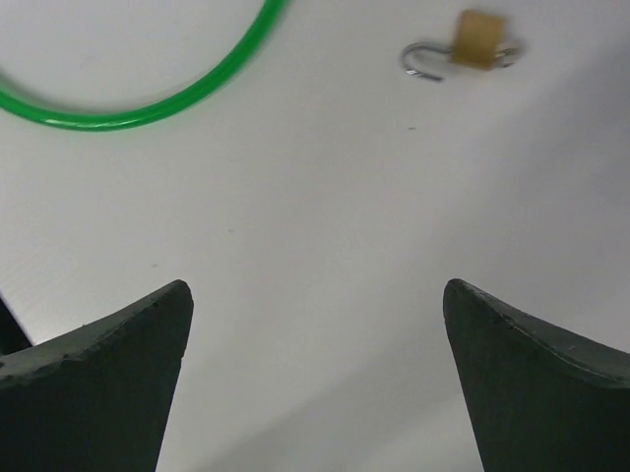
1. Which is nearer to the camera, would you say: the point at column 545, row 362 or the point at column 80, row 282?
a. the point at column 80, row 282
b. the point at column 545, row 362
b
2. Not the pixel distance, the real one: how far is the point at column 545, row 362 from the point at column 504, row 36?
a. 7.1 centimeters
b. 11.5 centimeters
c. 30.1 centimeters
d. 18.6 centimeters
c
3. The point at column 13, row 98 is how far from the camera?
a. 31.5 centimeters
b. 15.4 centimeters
a
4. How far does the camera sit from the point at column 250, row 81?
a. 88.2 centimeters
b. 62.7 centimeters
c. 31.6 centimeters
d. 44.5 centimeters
c
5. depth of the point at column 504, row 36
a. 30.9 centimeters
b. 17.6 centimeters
a
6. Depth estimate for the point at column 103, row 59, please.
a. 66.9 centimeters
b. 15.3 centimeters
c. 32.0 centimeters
c
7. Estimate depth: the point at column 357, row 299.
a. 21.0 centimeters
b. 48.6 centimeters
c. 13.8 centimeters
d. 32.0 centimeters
d
